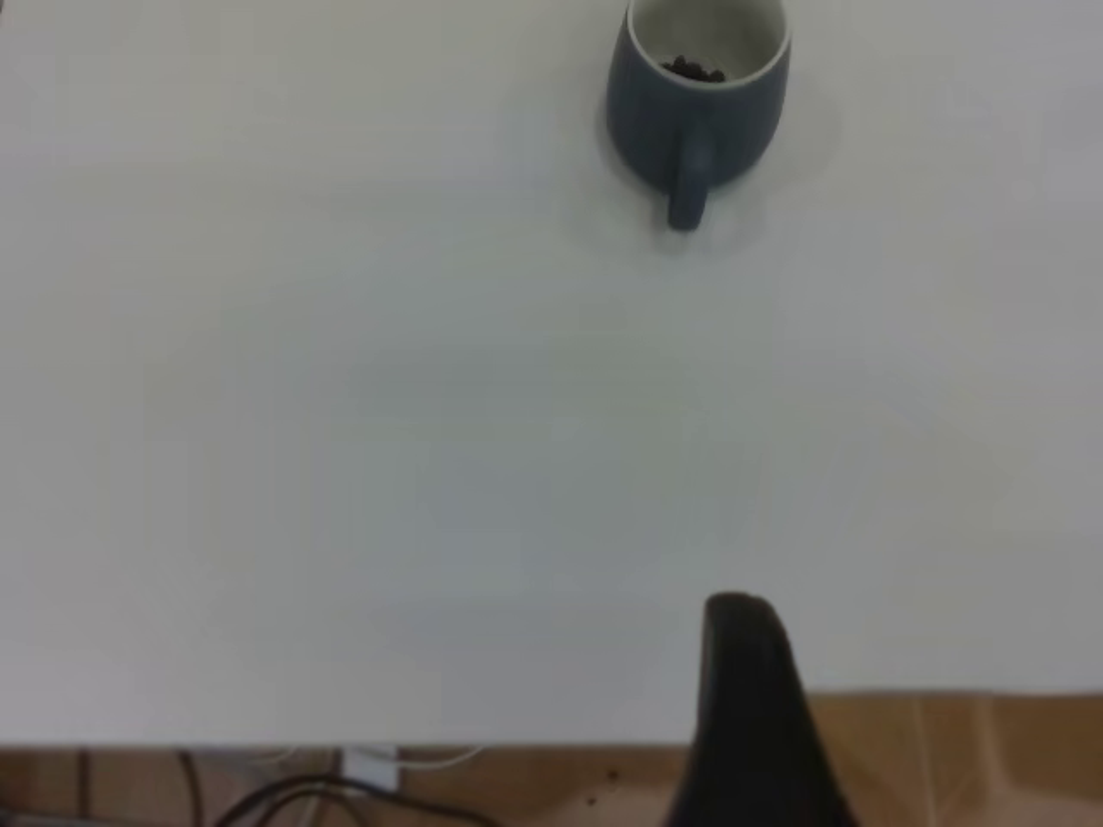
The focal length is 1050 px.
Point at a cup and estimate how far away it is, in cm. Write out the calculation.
Pixel: (686, 133)
Edge pixels: (607, 115), (779, 115)
Size in the image = 779 - 607 = 172 px
Real size: about 8.5 cm
Distance = focal length * real size / size in the image = 1050 * 8.5 / 172 = 51.9 cm
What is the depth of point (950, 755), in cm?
128.0
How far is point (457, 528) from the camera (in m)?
0.48
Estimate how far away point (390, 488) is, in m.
0.49
